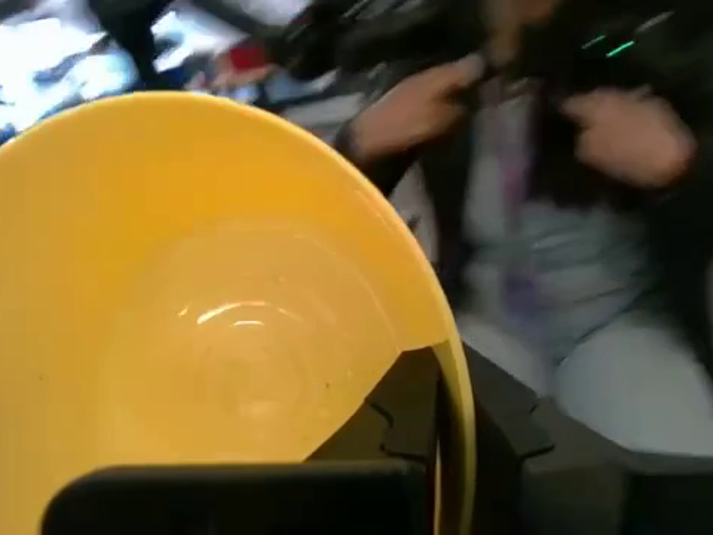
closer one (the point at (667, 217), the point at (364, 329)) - The point at (364, 329)
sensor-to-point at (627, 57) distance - 48 centimeters
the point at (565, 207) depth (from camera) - 60 centimeters
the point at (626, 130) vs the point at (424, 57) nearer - The point at (626, 130)
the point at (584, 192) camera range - 58 centimeters
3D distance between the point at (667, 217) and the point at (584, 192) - 11 centimeters
